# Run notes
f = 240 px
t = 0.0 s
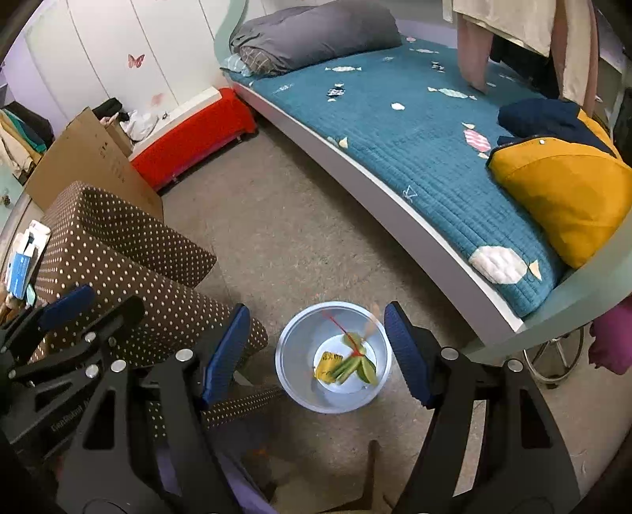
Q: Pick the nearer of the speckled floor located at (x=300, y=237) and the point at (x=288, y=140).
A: In the comparison between the speckled floor located at (x=300, y=237) and the point at (x=288, y=140), the closer to the camera is the speckled floor located at (x=300, y=237).
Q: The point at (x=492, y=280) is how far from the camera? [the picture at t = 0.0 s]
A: Looking through the camera, the point at (x=492, y=280) is about 31.5 centimeters away.
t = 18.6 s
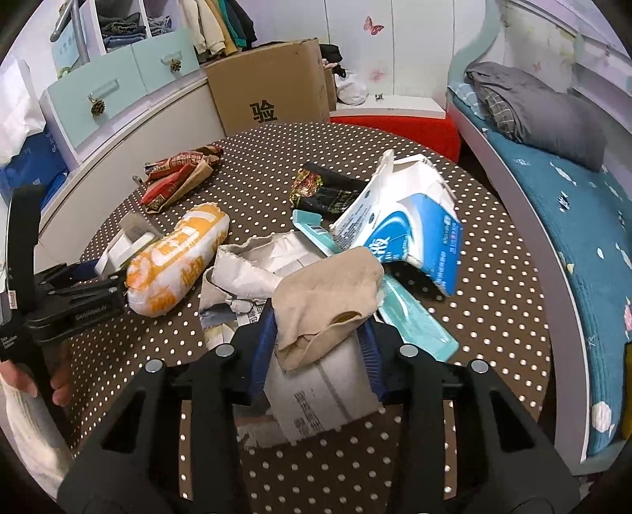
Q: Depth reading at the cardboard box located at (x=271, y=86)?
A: The cardboard box located at (x=271, y=86) appears at a camera distance of 80.8 centimeters.
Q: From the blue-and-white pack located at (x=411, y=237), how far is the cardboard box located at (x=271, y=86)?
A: A straight line from the blue-and-white pack located at (x=411, y=237) to the cardboard box located at (x=271, y=86) would be 93.9 centimeters long.
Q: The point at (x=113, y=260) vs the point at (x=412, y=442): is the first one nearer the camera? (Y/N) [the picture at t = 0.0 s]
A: Y.
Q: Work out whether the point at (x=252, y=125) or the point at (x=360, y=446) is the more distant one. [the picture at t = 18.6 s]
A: Looking at the point at (x=252, y=125) and the point at (x=360, y=446), the one further back is the point at (x=252, y=125).
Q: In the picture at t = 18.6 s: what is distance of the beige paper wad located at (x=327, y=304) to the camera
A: The scene depth at the beige paper wad located at (x=327, y=304) is 11.1 centimeters.
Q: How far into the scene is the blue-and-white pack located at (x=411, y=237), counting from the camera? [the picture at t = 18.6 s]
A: From where the picture was taken, the blue-and-white pack located at (x=411, y=237) is about 14.1 centimeters away.
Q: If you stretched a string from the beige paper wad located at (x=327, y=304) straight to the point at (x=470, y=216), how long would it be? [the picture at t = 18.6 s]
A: distance from the beige paper wad located at (x=327, y=304) to the point at (x=470, y=216) is roughly 16.6 centimeters
